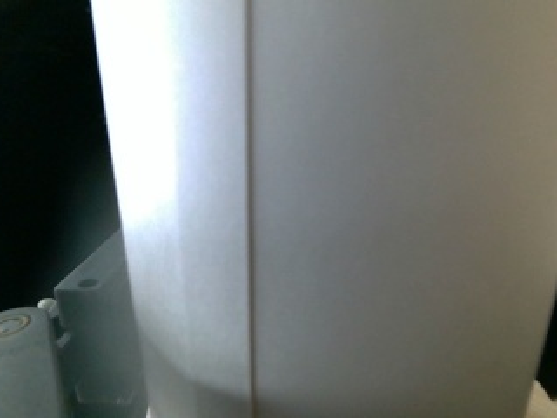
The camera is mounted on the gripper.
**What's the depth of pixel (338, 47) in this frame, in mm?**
39 millimeters

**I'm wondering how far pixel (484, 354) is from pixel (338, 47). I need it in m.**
0.048 meters

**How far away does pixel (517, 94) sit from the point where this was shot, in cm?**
4.2 centimeters

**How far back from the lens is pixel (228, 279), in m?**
0.048 meters

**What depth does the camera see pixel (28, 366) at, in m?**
0.054 meters

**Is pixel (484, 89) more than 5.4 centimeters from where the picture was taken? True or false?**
false

